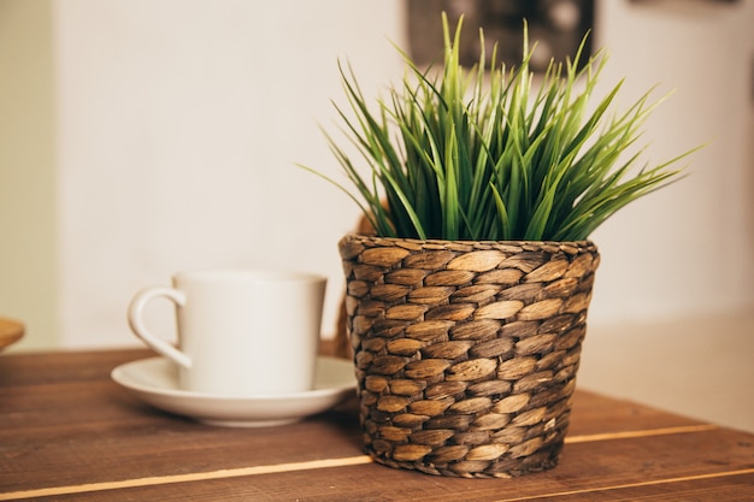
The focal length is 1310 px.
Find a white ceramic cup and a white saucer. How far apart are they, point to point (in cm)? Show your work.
White ceramic cup: at (239, 330), depth ≈ 80.6 cm
White saucer: at (236, 409), depth ≈ 78.7 cm
Offset in the image plane ≈ 4.7 cm
Depth offset = 80.6 - 78.7 = 1.9 cm
Straight-line distance = √(offset in the image plane² + depth offset²) = √(4.7² + 1.9²) = 5.1 cm
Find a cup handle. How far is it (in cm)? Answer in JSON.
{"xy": [146, 332], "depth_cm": 82.1}
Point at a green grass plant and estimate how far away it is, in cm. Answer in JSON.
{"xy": [494, 152], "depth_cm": 73.8}
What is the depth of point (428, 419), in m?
0.717
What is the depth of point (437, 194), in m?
0.736
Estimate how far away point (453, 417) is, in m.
0.712
